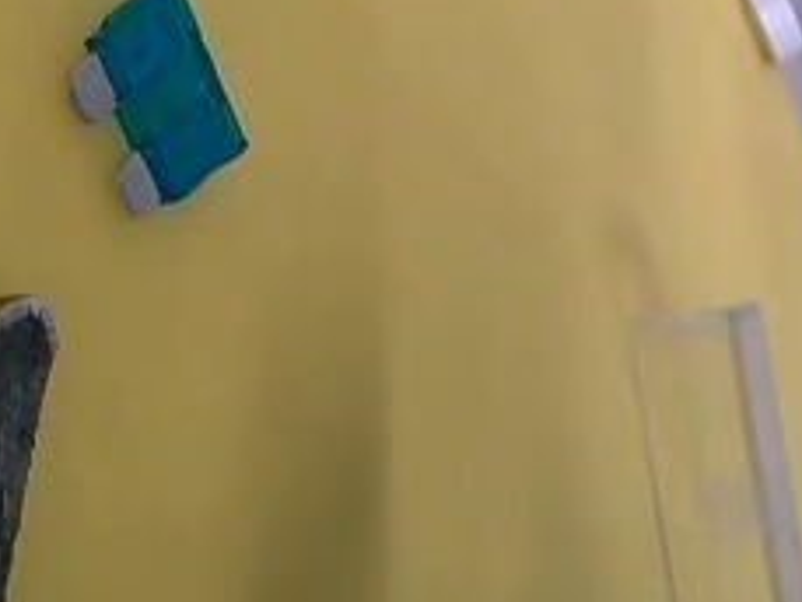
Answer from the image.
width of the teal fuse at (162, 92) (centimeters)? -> about 1.3 cm
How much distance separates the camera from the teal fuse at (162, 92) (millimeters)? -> about 123 mm
